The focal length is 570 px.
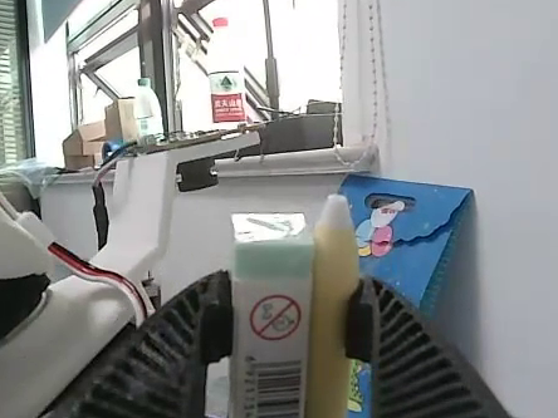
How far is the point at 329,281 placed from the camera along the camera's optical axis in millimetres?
118

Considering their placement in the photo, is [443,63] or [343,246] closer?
[343,246]

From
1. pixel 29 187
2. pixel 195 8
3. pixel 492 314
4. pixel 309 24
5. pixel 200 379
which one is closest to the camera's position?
pixel 200 379

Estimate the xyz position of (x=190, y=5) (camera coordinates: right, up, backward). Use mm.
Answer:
(-289, 666, -1851)

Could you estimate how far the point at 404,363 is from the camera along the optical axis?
0.097 metres

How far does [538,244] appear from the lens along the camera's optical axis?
0.526m

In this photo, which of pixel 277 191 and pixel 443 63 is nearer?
pixel 443 63

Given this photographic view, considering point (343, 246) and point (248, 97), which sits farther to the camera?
point (248, 97)

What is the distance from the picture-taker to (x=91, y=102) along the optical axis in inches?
114.04

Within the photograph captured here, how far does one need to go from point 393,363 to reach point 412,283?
0.507 meters

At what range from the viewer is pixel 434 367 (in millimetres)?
95

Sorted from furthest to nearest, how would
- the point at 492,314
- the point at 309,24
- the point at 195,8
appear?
1. the point at 195,8
2. the point at 309,24
3. the point at 492,314

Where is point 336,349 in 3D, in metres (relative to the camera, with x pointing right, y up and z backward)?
(0.012, -0.030, -0.122)

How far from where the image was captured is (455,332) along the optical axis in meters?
0.610

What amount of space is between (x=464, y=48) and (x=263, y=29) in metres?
0.800

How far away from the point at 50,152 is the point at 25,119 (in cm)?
25.4

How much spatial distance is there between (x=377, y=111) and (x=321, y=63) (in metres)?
0.465

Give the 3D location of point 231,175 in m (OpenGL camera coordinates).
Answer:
(-0.089, 0.065, -1.081)

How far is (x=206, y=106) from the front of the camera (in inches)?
50.50

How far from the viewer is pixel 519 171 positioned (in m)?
0.544

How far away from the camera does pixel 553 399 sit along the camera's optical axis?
20.35 inches

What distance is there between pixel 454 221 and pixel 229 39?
81.6 centimetres

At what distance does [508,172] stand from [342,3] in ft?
1.212
